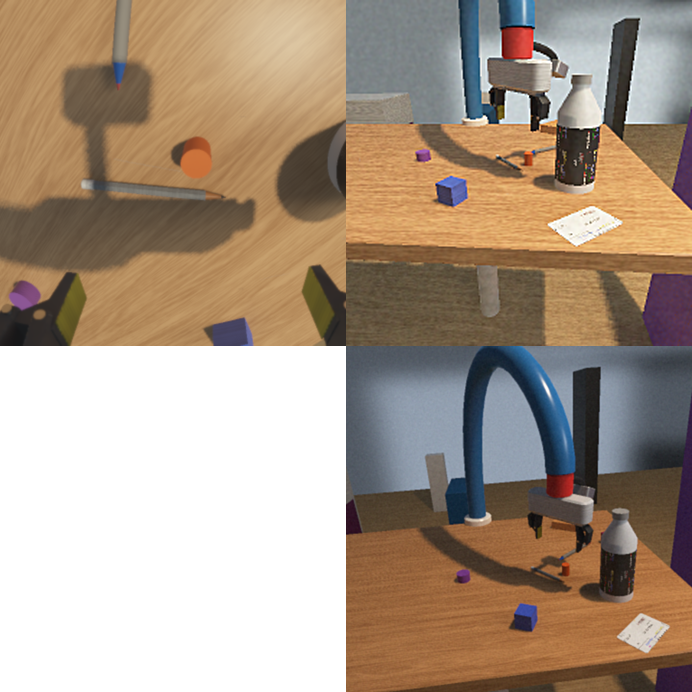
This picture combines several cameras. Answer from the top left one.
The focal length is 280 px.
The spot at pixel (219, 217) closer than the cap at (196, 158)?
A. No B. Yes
A. No

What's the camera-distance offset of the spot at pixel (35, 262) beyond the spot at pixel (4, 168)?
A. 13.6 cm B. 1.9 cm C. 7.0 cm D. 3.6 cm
D. 3.6 cm

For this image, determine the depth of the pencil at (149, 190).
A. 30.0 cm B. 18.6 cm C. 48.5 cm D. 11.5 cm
B. 18.6 cm

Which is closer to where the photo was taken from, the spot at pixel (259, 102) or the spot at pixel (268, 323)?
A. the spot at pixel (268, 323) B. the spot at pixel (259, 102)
B. the spot at pixel (259, 102)

